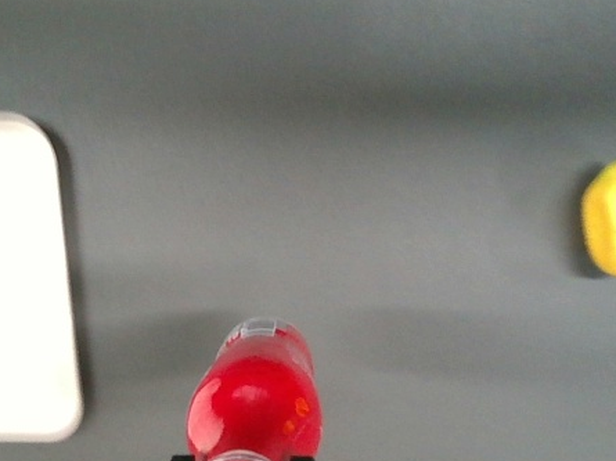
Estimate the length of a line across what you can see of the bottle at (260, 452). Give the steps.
Physical span ≈ 4.0 cm
Endpoints: (190, 450), (313, 454)
Span in the image = √((313 − 190)² + (454 − 450)²) = 123 px
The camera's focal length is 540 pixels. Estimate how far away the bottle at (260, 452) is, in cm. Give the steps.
Depth = focal length × physical span ÷ span in the image = 540 × 4.0 ÷ 123 = 17.6 cm
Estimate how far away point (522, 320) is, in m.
0.429
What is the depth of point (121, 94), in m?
0.396
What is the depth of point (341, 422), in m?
0.453
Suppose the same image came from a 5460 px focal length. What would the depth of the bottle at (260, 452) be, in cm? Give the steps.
Depth = focal length × physical span ÷ span in the image = 5460 × 4.0 ÷ 123 = 177.6 cm
